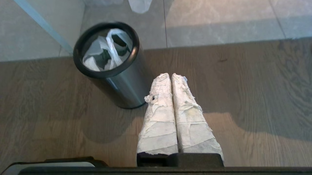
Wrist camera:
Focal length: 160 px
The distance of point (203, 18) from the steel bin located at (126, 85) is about 67.1 centimetres.
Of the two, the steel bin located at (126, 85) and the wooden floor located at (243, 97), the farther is the wooden floor.
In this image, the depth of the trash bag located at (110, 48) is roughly 46.3 centimetres.
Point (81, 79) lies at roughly 82.7 centimetres from the camera.
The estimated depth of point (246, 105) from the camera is 70.7 centimetres.
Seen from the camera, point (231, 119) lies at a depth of 68.9 centimetres.
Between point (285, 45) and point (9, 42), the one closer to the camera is point (285, 45).
